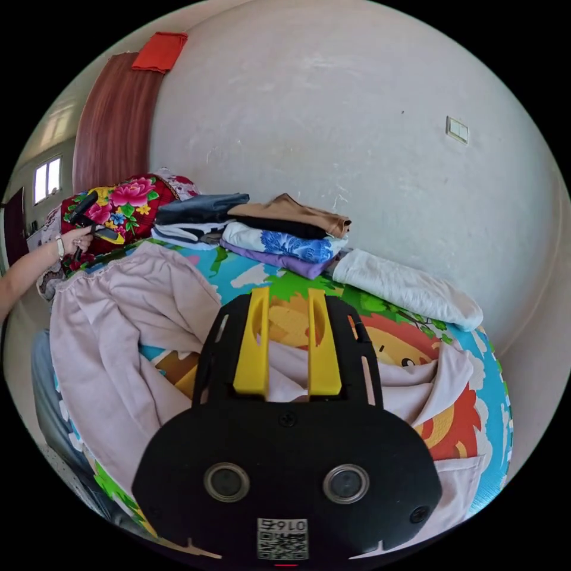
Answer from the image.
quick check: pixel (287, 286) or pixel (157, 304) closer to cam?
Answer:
Pixel (157, 304).
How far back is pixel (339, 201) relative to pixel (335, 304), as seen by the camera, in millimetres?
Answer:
625 millimeters.
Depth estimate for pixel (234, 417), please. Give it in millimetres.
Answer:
45 millimeters.
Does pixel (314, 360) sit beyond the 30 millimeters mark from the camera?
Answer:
Yes.
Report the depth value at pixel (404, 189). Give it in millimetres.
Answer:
564 millimeters.
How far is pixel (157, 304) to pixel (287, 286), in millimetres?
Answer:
349 millimeters.
